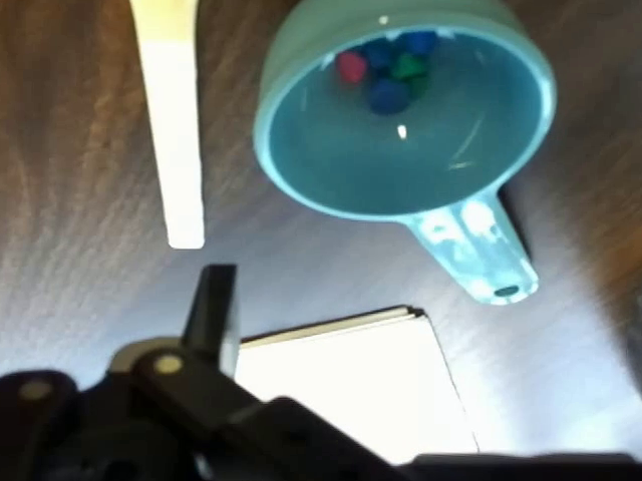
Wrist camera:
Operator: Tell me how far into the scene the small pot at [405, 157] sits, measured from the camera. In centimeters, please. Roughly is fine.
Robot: about 18 cm
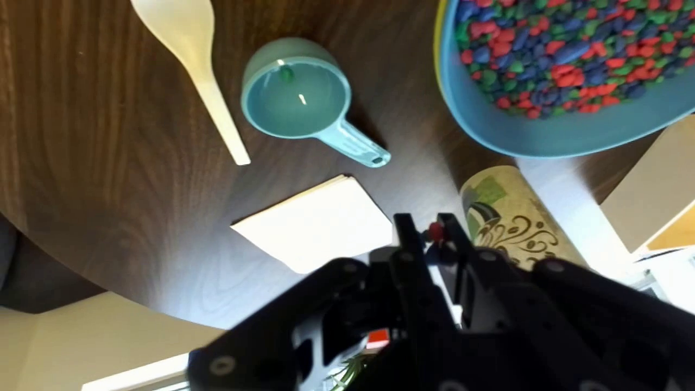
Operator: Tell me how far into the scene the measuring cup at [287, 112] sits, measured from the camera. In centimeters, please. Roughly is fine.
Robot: about 25 cm
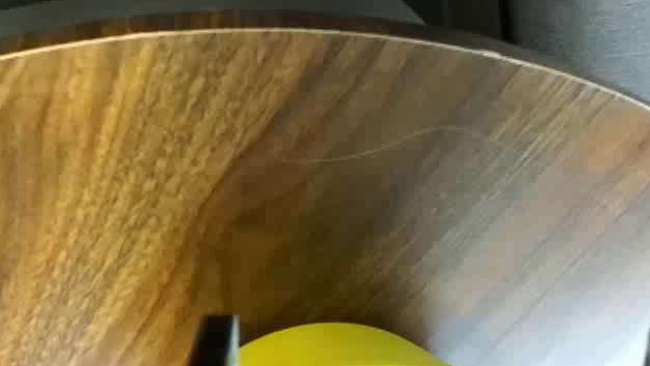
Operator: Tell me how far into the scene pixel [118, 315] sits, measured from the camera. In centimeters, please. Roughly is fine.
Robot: about 29 cm
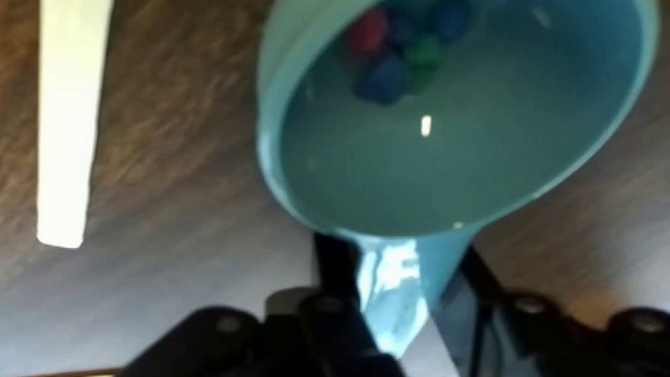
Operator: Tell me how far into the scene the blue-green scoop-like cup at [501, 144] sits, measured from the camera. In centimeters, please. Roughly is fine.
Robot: about 13 cm
